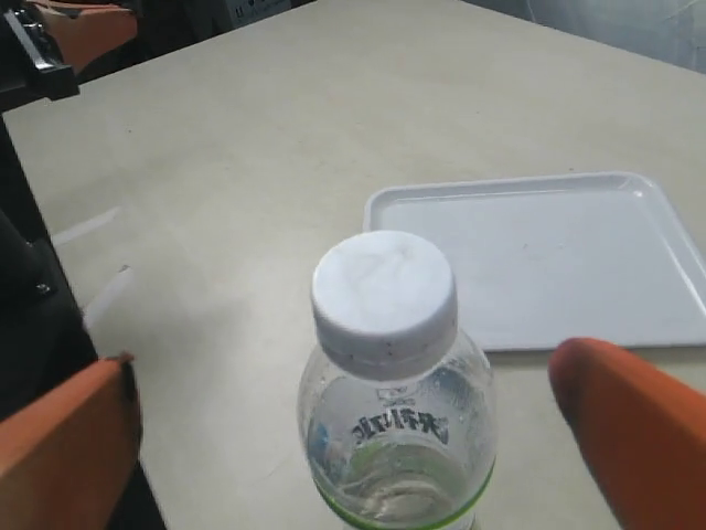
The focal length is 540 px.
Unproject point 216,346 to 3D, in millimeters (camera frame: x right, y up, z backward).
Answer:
(-104, -80, -422)

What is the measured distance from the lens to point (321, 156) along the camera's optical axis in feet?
1.984

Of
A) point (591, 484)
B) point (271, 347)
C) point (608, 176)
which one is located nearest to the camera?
point (591, 484)

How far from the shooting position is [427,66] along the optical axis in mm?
735

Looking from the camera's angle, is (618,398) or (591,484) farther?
(591,484)

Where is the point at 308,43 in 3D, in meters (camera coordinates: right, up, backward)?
(-0.067, 0.310, -0.850)

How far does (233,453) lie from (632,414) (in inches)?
12.41

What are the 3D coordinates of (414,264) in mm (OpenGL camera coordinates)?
(17, -6, -148)

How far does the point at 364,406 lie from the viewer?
0.158 metres

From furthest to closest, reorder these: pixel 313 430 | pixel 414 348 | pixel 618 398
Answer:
pixel 313 430 → pixel 414 348 → pixel 618 398

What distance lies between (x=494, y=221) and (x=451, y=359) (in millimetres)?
338

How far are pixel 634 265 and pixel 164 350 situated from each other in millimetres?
371

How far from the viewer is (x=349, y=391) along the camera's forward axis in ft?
0.516

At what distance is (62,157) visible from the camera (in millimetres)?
671

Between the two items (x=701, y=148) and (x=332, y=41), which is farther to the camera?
(x=332, y=41)

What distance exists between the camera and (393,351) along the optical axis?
0.450ft

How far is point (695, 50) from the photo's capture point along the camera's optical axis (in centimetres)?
69.2

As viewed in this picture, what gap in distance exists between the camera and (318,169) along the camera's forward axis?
58.5 centimetres

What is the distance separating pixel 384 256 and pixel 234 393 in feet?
0.905

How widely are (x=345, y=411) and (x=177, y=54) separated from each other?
851 millimetres

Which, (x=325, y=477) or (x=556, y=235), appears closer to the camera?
(x=325, y=477)

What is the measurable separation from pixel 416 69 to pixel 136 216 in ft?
1.344

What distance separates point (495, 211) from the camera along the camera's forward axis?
1.616 feet
